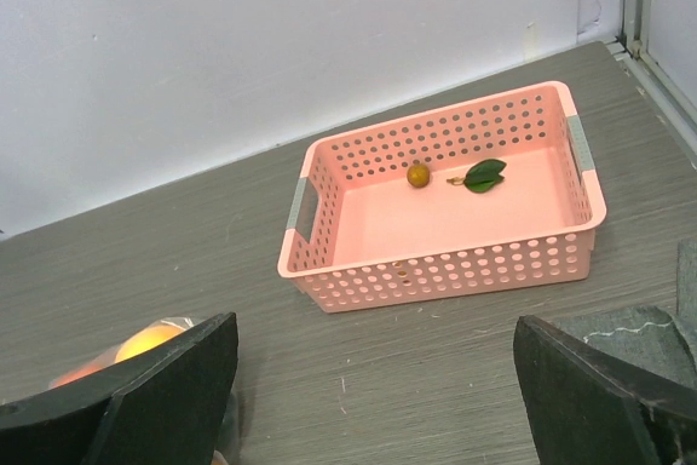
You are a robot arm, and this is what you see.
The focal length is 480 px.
remaining stroke from the fingertips to the green leaf located at (485, 171): 35.7 centimetres
end effector tip to the yellow fruit located at (418, 174) distance: 44.1 centimetres
L/R of the green leaf located at (485, 171) w.r.t. gripper: Right
